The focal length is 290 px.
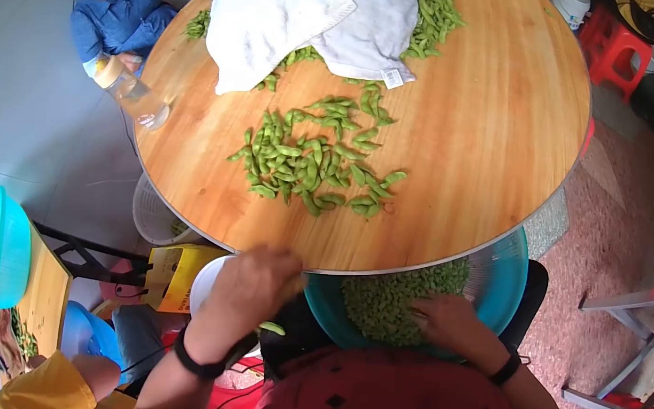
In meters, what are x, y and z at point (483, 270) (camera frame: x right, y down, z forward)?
(0.329, 0.146, 0.538)

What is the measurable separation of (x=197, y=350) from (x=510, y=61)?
2.186 ft

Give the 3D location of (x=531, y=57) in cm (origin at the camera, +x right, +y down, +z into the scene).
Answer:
(41.7, -28.2, 41.7)

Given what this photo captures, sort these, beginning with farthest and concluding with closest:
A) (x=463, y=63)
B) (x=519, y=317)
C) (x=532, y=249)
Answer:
1. (x=532, y=249)
2. (x=519, y=317)
3. (x=463, y=63)

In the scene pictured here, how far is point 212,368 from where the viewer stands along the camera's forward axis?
0.867 ft

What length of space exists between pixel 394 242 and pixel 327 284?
0.251 m

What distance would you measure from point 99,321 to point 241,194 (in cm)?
63.0

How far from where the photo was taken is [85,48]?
62.7cm

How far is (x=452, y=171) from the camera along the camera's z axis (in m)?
0.385

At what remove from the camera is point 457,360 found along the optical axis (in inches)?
11.60

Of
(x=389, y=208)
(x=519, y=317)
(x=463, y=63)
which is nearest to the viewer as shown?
(x=389, y=208)

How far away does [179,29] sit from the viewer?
25.60 inches

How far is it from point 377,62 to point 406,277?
0.424 meters

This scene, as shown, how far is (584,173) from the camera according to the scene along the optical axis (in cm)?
99.7

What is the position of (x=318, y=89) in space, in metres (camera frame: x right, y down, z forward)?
(-0.014, -0.200, 0.478)

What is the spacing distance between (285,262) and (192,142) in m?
0.325

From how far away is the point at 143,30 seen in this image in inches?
29.07

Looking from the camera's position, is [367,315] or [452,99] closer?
[452,99]

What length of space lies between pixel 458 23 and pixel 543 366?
50.77 inches

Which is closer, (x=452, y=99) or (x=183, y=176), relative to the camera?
(x=452, y=99)

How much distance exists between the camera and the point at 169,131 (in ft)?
1.677

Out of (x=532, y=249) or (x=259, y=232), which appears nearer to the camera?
(x=259, y=232)

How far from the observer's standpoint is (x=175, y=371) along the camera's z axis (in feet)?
0.823
